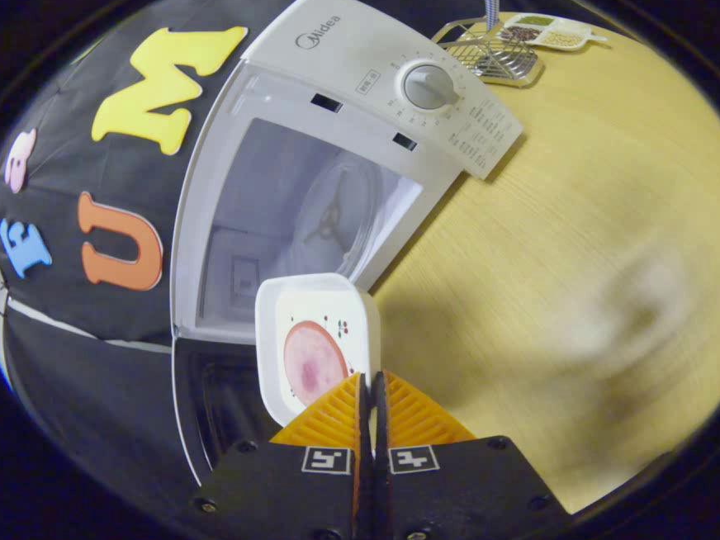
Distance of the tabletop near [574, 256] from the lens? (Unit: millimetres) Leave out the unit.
163
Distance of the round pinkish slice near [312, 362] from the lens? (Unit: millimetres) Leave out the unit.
201
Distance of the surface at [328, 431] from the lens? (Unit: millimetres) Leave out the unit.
85
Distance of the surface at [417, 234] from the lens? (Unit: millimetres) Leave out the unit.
316
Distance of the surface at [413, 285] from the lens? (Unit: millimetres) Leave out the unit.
306
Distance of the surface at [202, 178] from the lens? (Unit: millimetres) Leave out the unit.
155
